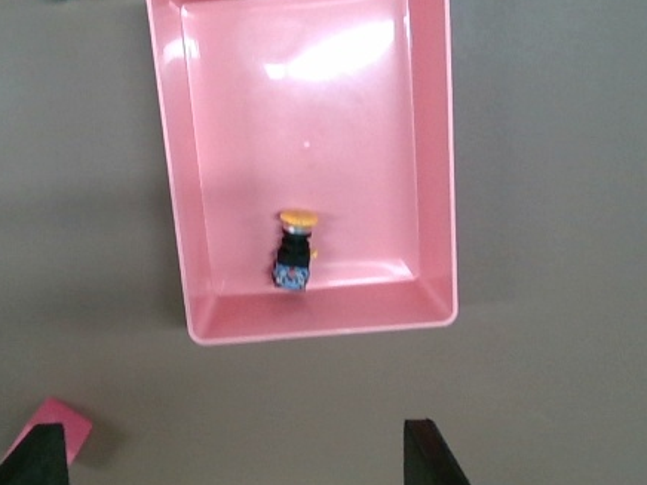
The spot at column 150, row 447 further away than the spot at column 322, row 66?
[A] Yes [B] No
A
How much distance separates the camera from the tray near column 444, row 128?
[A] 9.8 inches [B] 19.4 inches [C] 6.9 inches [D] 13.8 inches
B
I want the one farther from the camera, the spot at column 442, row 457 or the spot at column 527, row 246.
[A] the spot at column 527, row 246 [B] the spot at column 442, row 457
A
